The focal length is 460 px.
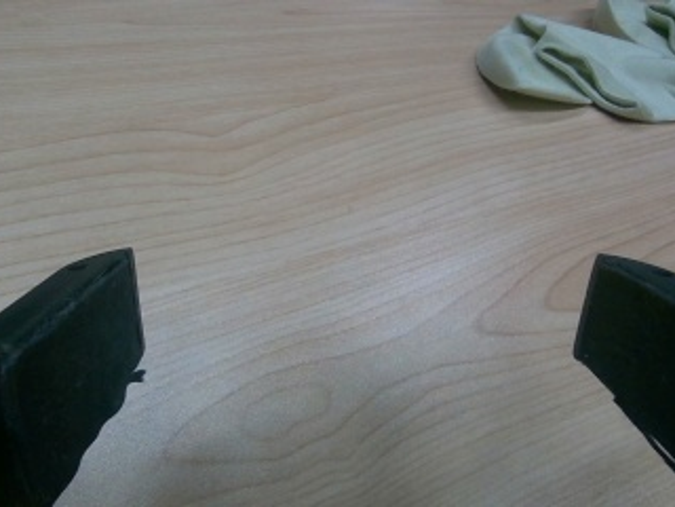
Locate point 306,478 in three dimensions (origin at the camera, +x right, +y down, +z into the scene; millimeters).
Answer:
(-8, 55, 112)

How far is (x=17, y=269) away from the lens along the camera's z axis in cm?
13.7

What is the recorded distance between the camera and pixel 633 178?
21.3 centimetres

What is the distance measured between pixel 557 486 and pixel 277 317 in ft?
0.288

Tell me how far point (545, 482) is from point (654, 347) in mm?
62

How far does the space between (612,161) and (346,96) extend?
0.423 feet

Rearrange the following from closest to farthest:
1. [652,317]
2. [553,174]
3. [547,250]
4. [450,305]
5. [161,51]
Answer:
[652,317], [450,305], [547,250], [553,174], [161,51]

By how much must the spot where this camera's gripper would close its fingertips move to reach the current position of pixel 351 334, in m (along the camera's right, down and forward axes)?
(0.000, 0.017, 0.026)

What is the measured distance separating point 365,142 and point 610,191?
109 millimetres

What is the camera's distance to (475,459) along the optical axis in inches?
4.78

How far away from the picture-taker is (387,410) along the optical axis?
126 mm

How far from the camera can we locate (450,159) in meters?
0.203

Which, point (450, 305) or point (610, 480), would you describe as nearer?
point (610, 480)

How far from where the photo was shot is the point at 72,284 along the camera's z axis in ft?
0.236

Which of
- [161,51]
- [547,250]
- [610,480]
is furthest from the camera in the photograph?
[161,51]

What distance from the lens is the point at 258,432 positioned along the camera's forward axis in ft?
0.386

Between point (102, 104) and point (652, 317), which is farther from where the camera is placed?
point (102, 104)

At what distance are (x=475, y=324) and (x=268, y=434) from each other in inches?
2.89

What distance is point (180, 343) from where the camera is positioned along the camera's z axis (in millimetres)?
130

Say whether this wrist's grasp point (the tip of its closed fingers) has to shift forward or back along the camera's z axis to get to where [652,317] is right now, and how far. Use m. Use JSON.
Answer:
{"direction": "back", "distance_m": 0.037}

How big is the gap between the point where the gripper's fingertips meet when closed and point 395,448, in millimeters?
45

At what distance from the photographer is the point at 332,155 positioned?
0.635 ft

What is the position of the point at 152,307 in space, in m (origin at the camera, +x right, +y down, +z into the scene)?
(-0.056, 0.016, 0.136)

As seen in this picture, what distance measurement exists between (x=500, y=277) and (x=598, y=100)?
0.476 ft

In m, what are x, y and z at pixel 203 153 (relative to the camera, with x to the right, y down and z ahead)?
(-0.054, -0.041, 0.183)

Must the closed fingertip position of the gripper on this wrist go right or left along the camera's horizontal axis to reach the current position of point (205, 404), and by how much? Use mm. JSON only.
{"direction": "left", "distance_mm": 39}
